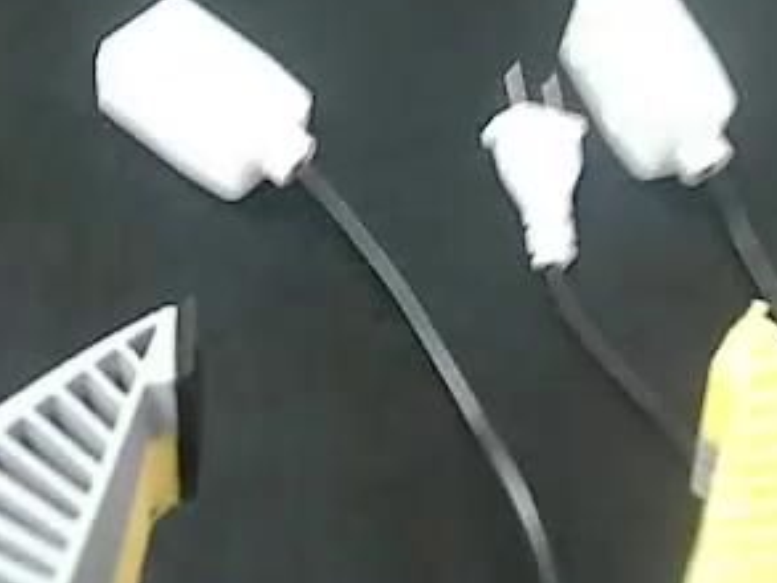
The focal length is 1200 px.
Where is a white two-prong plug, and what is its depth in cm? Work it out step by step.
Pixel: (534, 144)
Endpoints: (498, 165), (580, 170)
Apparent size = sqrt((580 - 498)^2 + (170 - 165)^2) = 82 px
True size ≈ 1.9 cm
Depth = focal length * true size / apparent size = 1200 * 1.9 / 82 = 27.8 cm
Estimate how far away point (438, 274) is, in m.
0.268
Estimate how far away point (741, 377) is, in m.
0.114
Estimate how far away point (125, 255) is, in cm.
26.4
